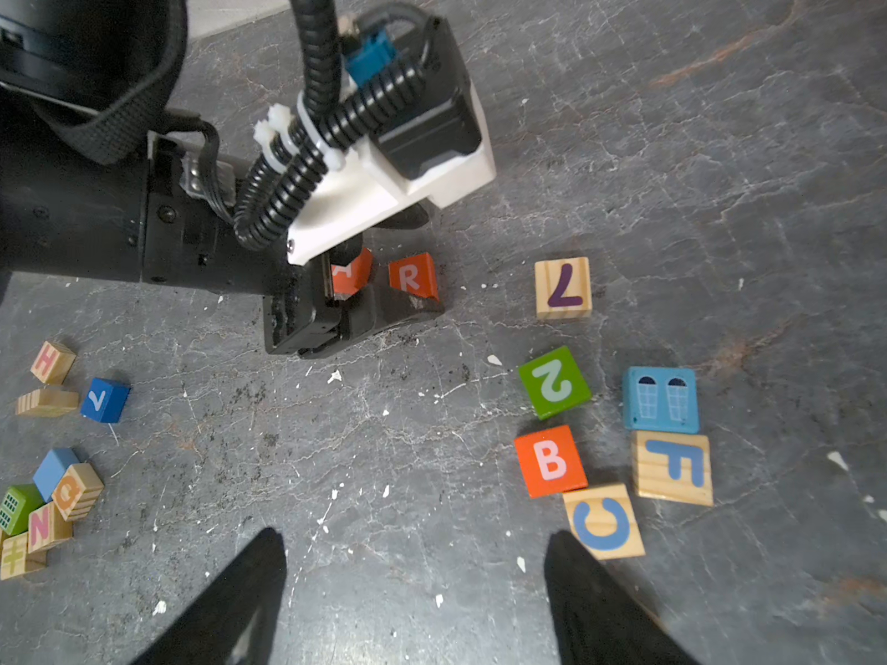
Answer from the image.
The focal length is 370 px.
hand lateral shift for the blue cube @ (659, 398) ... 4.6 in to the right
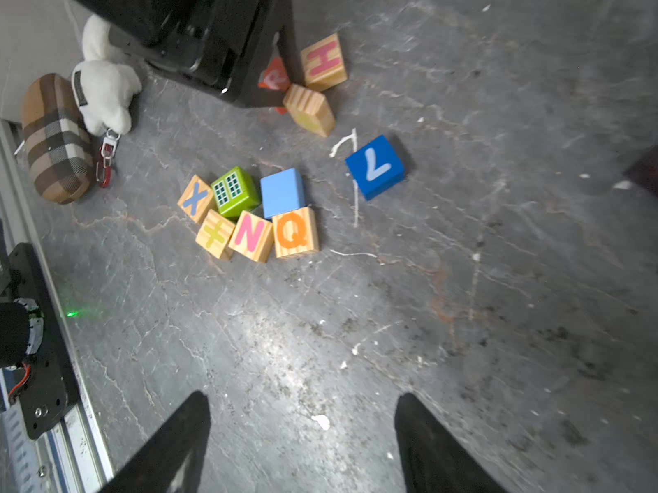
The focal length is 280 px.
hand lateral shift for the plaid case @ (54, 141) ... 10.5 in to the left
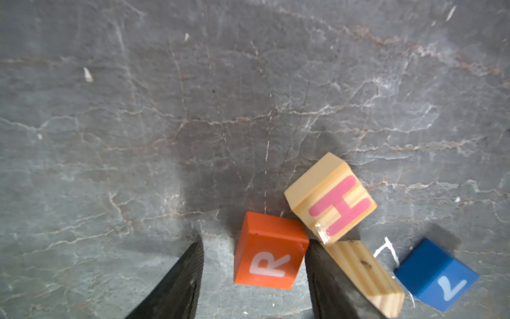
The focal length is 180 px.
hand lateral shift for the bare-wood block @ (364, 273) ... 2.1 in to the right
